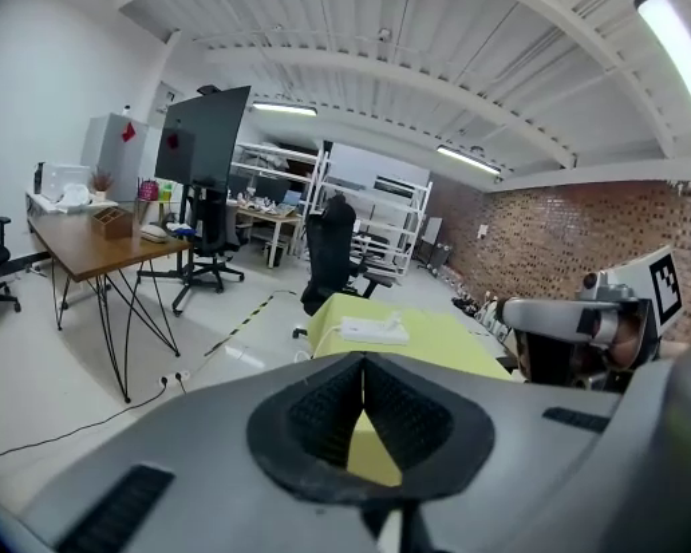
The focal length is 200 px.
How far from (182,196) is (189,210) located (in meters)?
0.191

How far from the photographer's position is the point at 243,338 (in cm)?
143.8

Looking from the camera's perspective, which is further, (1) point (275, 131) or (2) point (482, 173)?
(1) point (275, 131)

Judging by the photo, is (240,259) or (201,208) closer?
(201,208)

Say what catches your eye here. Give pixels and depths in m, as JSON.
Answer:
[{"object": "strip", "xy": [372, 331], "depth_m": 0.601}]

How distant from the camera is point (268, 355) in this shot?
136.4 centimetres

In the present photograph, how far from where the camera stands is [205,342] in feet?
4.141

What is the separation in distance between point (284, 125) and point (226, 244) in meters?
3.215

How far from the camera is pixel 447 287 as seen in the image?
14.306 ft

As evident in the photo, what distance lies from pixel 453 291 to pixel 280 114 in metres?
5.318

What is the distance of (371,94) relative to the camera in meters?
2.272

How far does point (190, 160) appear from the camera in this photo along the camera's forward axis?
116.1 cm

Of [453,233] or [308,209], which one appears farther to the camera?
[453,233]

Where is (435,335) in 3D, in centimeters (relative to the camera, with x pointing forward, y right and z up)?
(72.1, 34.1, -23.1)

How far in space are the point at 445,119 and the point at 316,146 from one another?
11.172ft

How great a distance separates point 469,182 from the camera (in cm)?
351.3

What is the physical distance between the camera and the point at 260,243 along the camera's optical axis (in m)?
3.811

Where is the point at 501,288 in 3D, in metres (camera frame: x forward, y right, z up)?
(2.851, 2.593, -0.255)
